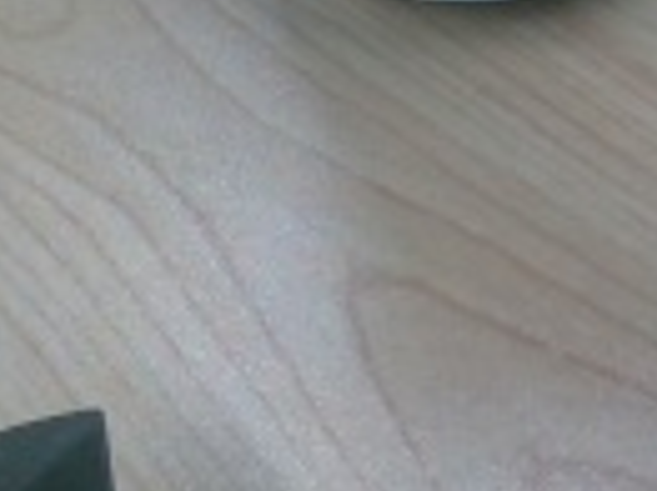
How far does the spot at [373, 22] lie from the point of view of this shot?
0.13 m

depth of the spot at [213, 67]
0.13 m

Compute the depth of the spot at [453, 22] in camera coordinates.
0.13 m

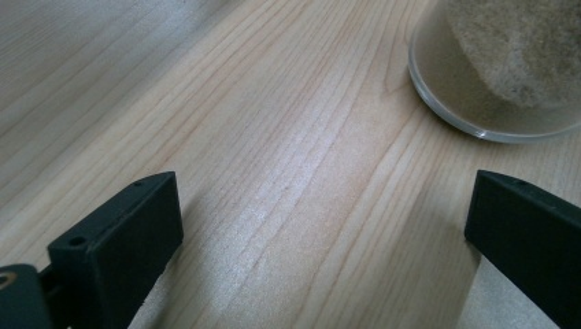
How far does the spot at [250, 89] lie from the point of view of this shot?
0.12 m

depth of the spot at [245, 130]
0.12 m

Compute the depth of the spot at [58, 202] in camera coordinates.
0.10 m

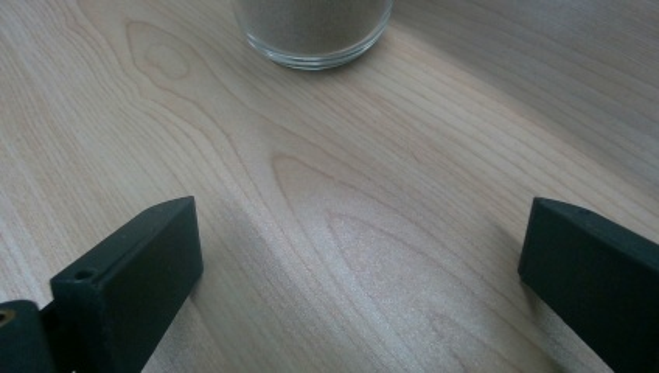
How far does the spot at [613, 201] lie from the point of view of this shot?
0.10 m

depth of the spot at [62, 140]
0.12 m

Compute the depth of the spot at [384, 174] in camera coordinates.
0.11 m

